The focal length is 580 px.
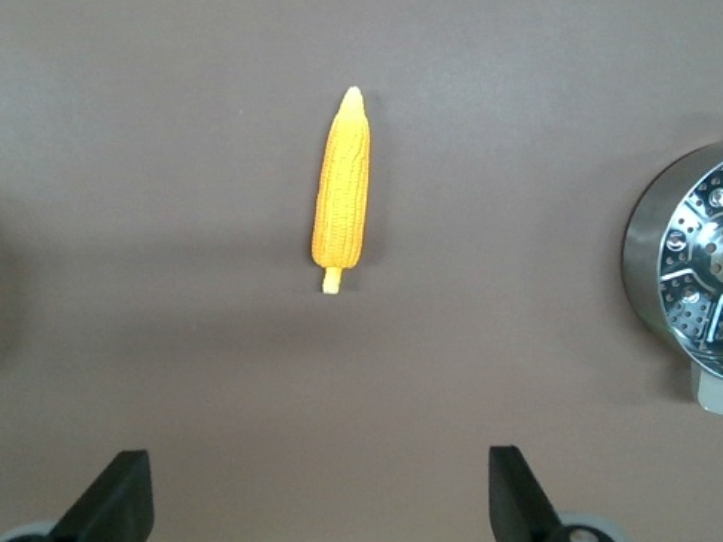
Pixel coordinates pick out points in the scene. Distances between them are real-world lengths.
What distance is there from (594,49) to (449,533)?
1.834ft

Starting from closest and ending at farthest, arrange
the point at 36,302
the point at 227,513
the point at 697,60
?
the point at 697,60, the point at 36,302, the point at 227,513

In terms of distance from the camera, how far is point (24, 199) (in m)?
0.616

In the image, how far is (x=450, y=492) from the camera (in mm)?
672

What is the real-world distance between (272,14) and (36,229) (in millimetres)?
346

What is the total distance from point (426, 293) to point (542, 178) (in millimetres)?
171

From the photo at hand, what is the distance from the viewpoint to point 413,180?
0.602 metres

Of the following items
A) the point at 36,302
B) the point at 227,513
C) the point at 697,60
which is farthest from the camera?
the point at 227,513

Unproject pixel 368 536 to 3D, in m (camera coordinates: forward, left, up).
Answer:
(0.686, -0.009, -0.312)

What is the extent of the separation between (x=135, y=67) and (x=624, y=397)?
63.6 centimetres

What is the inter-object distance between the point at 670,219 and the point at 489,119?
0.197 metres

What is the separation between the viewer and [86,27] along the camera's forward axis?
57.8cm

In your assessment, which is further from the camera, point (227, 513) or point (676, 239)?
point (227, 513)

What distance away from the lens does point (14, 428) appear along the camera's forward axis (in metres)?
0.670

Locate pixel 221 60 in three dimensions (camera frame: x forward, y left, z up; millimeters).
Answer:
(581, 144, 218)

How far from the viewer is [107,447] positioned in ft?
2.205

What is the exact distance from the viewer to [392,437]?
2.165ft

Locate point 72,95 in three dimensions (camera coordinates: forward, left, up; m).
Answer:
(0.593, 0.305, 0.185)

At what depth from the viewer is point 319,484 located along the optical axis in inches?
26.55

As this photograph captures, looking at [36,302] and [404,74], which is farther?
[36,302]

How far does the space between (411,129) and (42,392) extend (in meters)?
0.512

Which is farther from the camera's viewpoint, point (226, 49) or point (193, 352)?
point (193, 352)

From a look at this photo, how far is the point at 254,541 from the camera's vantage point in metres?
0.691
